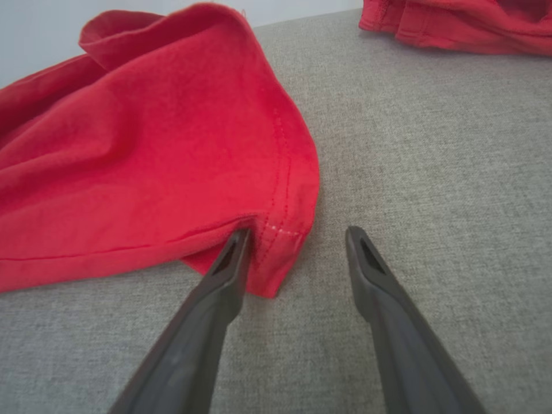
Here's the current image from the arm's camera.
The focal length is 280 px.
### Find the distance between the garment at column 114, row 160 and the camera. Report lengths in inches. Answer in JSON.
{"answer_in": 5.9}

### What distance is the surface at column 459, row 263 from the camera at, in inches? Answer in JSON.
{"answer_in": 3.9}

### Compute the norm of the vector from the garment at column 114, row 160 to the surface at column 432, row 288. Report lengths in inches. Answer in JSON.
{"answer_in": 6.1}

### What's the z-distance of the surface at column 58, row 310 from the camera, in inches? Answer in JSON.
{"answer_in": 5.1}

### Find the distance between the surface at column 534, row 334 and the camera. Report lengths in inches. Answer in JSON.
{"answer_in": 3.2}

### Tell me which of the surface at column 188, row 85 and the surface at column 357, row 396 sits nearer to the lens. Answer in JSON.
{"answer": "surface at column 357, row 396"}

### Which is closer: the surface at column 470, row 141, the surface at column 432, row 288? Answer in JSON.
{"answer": "surface at column 432, row 288"}

